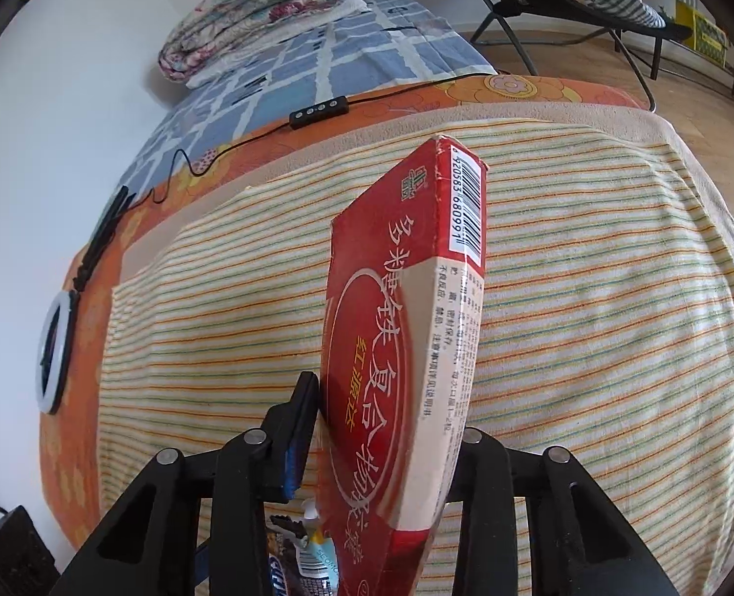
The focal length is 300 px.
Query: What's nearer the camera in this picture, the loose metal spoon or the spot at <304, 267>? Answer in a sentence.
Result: I don't see any loose metal spoon in this image.
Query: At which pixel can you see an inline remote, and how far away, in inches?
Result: <319, 109>, 11 in
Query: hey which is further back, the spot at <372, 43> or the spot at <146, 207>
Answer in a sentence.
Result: Seen from the camera, of the spot at <372, 43> and the spot at <146, 207> the further one is the spot at <372, 43>.
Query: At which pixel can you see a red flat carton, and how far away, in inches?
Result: <403, 349>, 3 in
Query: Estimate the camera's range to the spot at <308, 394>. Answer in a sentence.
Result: The distance from the camera to the spot at <308, 394> is 4 in.
